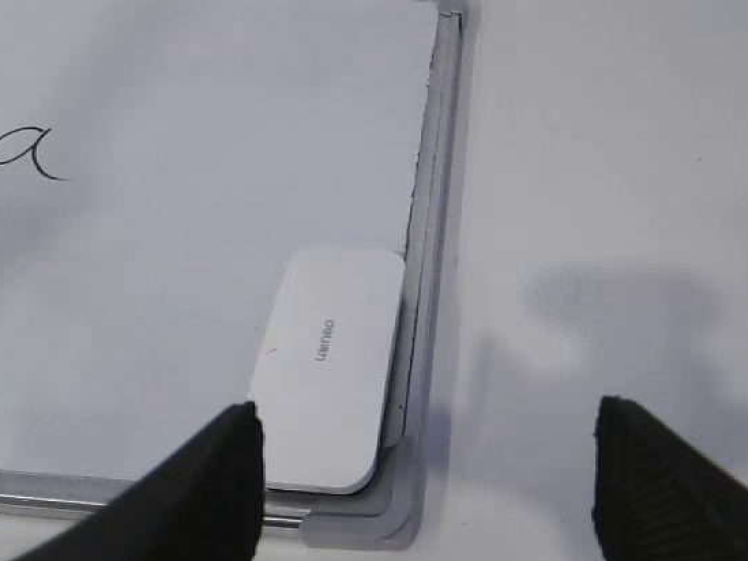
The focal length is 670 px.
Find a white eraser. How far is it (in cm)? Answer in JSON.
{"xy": [322, 373], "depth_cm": 30.1}
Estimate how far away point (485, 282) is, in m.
0.381
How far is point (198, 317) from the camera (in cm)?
35.9
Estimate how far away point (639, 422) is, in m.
0.106
